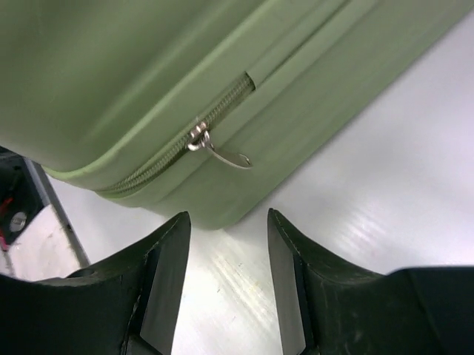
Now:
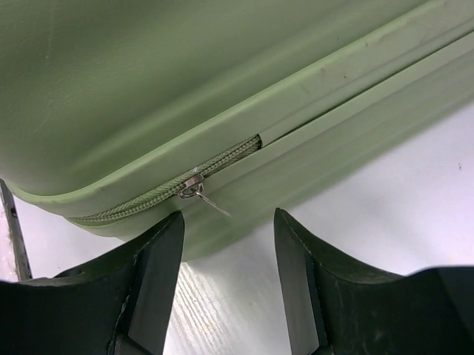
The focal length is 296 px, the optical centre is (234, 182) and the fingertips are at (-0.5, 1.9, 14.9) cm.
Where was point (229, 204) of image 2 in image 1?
[243, 159]
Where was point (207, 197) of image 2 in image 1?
[218, 154]
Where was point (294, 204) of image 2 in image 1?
[312, 152]
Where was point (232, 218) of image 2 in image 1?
[251, 175]
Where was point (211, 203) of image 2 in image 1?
[224, 160]
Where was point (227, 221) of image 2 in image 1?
[246, 181]
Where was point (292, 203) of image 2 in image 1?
[309, 151]
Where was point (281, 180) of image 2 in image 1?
[291, 126]
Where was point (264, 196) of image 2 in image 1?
[276, 146]
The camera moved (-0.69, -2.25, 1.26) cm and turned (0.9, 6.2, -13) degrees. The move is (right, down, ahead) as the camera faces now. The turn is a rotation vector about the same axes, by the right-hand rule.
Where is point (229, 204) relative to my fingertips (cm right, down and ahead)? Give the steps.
In image 1: (243, 159)
Lens distortion: small
With the camera's turn undone = (243, 159) rotated by (-0.9, -6.2, 13) degrees = (216, 163)
Disparity in y = 163 − 204 = -41 px
Pixels from centre = 163 − 182 = -19 px
Depth = (focal length × move down − pixels from centre × move ahead) ÷ disparity = (296 × (-2.25) − (-19) × 1.26) ÷ (-41) = (-666 − (-23.94)) ÷ (-41) = -642.06 ÷ (-41) = 15.7 cm
Right of the camera = (x − centre x) × depth ÷ focal length = (229 − 234) × 15.7 ÷ 296 = -0.3 cm
Down from the camera = (y − centre y) × depth ÷ focal length = (204 − 182) × 15.7 ÷ 296 = 1.2 cm
Offset = (right, down, depth) − fingertips = (-0.3, 1.2, 15.7) − (-0.5, 1.9, 14.9) = (0.2, -0.7, 0.8) cm
Would closing now pinch that exact spot? maybe
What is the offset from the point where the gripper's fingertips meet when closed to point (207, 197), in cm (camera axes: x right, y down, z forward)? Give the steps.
In image 1: (218, 154)
Lens distortion: small
With the camera's turn undone = (218, 154) rotated by (-0.9, -6.2, 13) degrees = (192, 152)
Disparity in y = 152 − 197 = -45 px
Pixels from centre = 152 − 182 = -30 px
Depth = (focal length × move down − pixels from centre × move ahead) ÷ disparity = (296 × (-2.25) − (-30) × 1.26) ÷ (-45) = (-666 − (-37.8)) ÷ (-45) = -628.2 ÷ (-45) = 14.0 cm
Right of the camera = (x − centre x) × depth ÷ focal length = (207 − 234) × 14.0 ÷ 296 = -1.3 cm
Down from the camera = (y − centre y) × depth ÷ focal length = (197 − 182) × 14.0 ÷ 296 = 0.7 cm
Offset = (right, down, depth) − fingertips = (-1.3, 0.7, 14.0) − (-0.5, 1.9, 14.9) = (-0.8, -1.2, -0.9) cm
Would closing now pinch that exact spot? maybe
